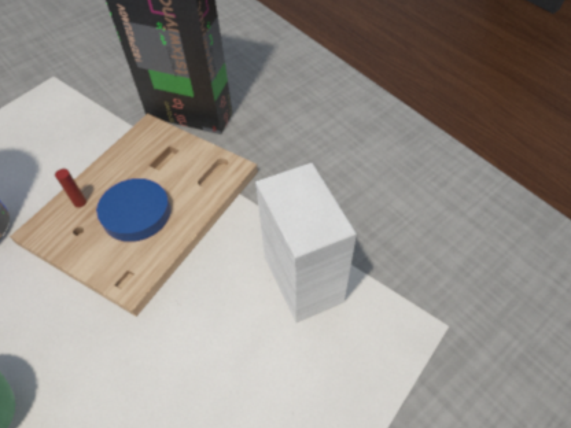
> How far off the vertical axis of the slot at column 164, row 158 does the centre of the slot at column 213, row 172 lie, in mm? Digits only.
43
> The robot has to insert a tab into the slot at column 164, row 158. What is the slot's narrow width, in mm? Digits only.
11
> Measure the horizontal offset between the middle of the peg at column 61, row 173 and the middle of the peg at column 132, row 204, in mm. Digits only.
44
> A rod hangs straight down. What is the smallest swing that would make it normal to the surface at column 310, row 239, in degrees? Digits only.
0
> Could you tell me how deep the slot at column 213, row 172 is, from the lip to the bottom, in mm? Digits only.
7
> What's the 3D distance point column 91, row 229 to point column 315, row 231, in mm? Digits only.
181
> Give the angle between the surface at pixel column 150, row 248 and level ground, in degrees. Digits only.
0
